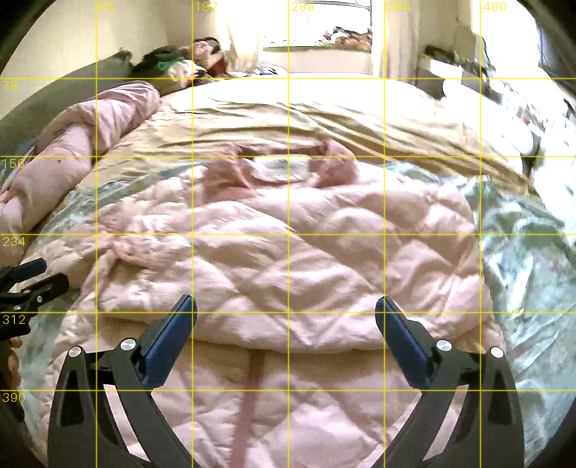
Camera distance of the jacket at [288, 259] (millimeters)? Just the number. 199
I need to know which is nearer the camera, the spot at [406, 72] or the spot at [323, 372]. spot at [323, 372]
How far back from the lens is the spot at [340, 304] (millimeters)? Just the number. 173
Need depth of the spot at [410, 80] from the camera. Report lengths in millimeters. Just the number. 1755
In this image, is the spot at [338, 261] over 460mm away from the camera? No.
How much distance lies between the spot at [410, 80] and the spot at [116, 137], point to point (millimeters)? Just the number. 2781
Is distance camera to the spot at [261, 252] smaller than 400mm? Yes.
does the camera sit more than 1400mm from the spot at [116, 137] No.
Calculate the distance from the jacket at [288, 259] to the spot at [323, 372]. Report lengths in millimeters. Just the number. 104
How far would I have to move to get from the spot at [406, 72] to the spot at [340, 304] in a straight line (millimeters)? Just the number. 2765
